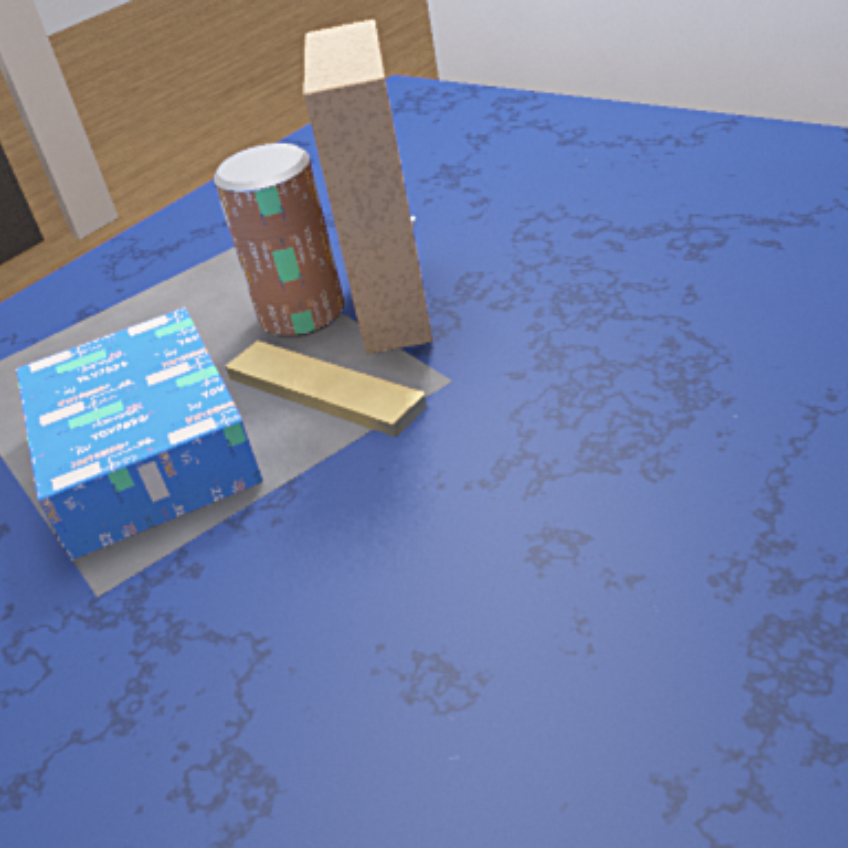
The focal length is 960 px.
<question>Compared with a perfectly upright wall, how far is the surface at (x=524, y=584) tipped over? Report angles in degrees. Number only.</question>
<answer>90</answer>
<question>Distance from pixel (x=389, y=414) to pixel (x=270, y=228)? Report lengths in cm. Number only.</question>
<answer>15.5</answer>
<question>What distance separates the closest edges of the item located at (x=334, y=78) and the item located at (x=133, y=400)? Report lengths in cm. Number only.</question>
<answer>10.1</answer>
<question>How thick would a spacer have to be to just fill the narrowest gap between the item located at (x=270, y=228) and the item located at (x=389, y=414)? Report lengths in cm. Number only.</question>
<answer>1.9</answer>
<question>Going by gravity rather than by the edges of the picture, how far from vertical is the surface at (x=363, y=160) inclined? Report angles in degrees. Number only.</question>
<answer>0</answer>
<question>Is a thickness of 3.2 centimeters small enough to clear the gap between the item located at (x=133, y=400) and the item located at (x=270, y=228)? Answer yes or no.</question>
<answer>yes</answer>
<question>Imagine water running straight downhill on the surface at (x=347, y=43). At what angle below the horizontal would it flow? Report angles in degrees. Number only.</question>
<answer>0</answer>
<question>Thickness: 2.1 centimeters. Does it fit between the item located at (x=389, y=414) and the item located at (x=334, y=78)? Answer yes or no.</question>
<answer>yes</answer>
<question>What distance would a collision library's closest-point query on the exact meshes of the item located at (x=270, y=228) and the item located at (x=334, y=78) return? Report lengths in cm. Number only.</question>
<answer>1.2</answer>
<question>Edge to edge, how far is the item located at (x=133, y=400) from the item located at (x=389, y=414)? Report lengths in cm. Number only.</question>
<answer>1.0</answer>
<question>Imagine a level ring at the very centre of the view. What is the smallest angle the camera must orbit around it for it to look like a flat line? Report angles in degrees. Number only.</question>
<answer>38</answer>
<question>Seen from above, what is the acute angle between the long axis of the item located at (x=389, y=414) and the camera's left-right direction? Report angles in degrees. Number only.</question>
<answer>36</answer>
